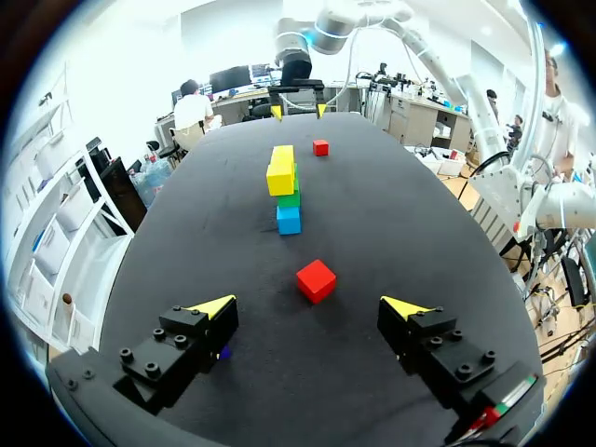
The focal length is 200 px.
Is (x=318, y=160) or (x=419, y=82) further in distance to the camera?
(x=419, y=82)

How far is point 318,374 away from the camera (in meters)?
0.15

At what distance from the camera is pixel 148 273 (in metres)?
0.23

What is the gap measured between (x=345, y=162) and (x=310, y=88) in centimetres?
20.7

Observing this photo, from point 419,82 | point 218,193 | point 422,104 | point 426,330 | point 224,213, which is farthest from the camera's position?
point 419,82

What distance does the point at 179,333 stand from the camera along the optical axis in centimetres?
5.8

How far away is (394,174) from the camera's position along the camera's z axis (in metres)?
0.39

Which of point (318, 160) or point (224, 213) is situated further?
point (318, 160)

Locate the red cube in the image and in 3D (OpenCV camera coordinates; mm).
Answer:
(316,280), at (9, 53, 193)

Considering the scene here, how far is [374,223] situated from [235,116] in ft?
9.80

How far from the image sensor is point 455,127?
1.59 meters

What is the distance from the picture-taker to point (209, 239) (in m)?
0.28

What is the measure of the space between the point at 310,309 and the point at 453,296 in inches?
7.24

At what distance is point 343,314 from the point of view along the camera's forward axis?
0.19 m

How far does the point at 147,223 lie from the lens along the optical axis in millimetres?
312

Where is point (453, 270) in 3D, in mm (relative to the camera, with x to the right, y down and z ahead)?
(207, 60, 215)

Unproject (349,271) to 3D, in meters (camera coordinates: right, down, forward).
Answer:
(0.052, 0.053, 0.231)

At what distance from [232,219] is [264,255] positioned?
9.7 cm
